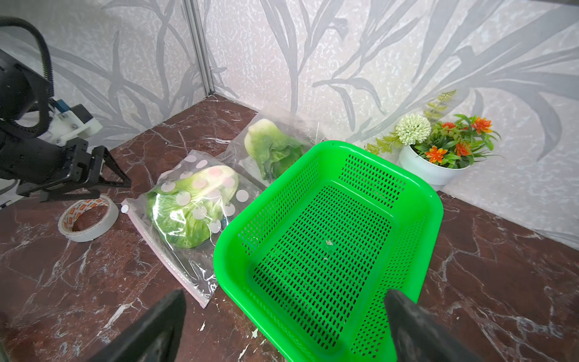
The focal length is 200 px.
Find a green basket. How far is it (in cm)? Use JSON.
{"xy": [332, 239], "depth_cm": 41.8}
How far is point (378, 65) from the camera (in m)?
0.479
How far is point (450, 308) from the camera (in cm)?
35.1
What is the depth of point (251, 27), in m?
0.598
